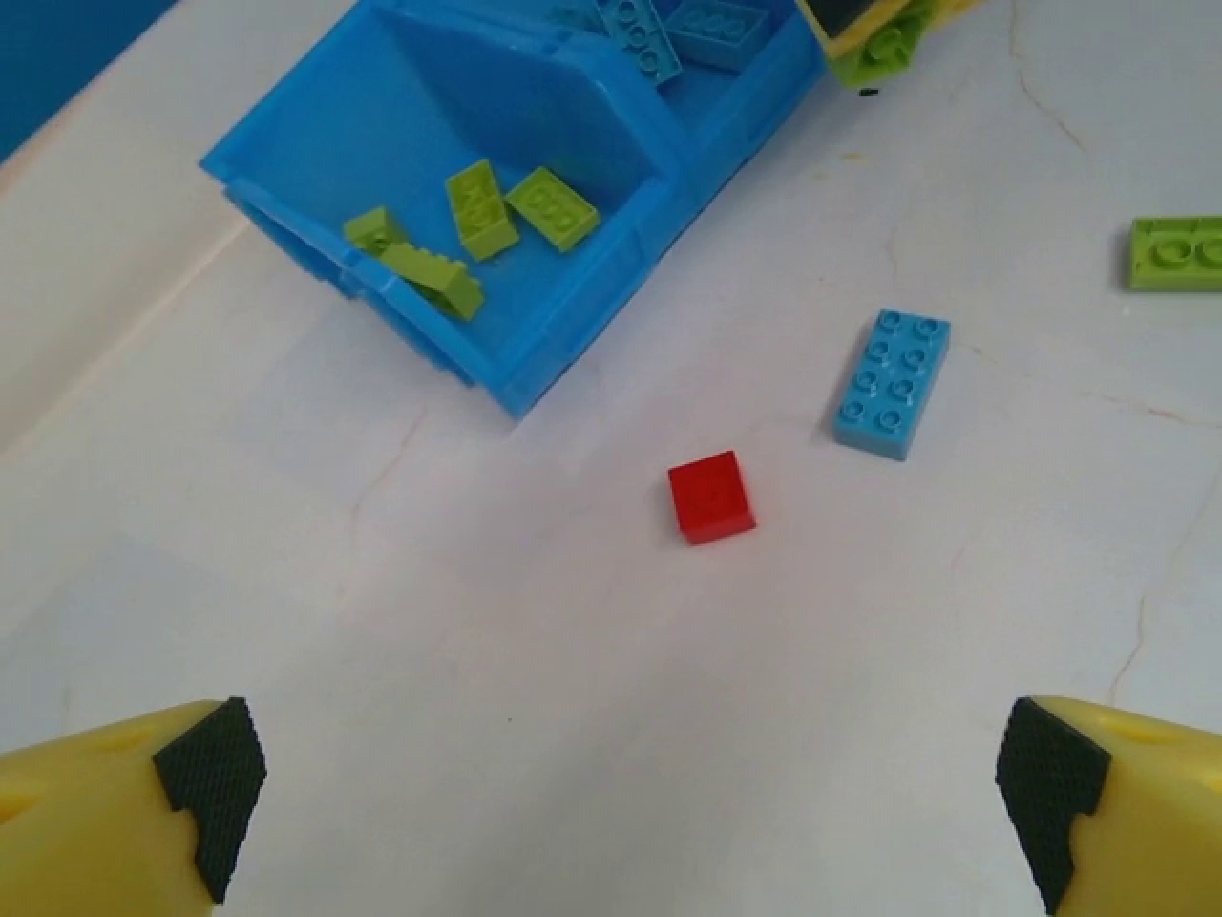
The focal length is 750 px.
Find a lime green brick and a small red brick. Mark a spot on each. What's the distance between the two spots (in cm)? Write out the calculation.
Lime green brick: pixel (548, 205), depth ≈ 45.9 cm
Small red brick: pixel (707, 488), depth ≈ 33.1 cm
Offset across the image ≈ 18.6 cm
Depth offset = 45.9 - 33.1 = 12.8 cm
Total distance = √(offset across the image² + depth offset²) = √(18.6² + 12.8²) = 22.6 cm
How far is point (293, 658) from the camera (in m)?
0.396
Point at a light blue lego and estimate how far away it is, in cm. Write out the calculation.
Position in the image: (881, 411)
Edge pixels: (866, 449), (917, 315)
Apparent size = √((917 - 866)² + (449 - 315)²) = 143 px
Actual size ≈ 6.7 cm
Depth = focal length · actual size / apparent size = 750 · 6.7 / 143 = 35.1 cm
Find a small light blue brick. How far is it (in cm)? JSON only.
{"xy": [646, 29], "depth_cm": 46.5}
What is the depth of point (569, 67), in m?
0.353
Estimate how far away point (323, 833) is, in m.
0.347
